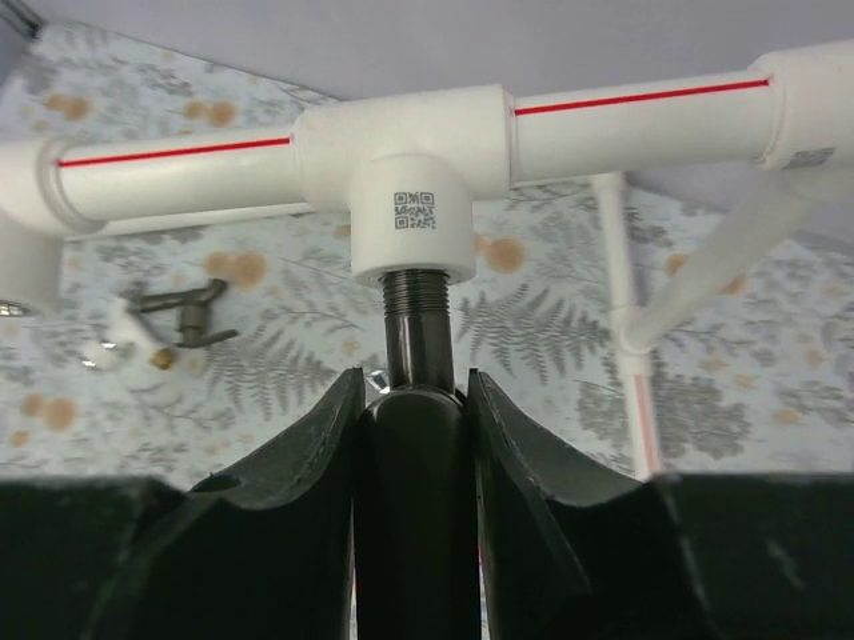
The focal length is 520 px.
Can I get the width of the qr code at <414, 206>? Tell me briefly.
About 1.1 cm, judging by the image.

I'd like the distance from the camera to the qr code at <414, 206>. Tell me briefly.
Close to 14.4 cm.

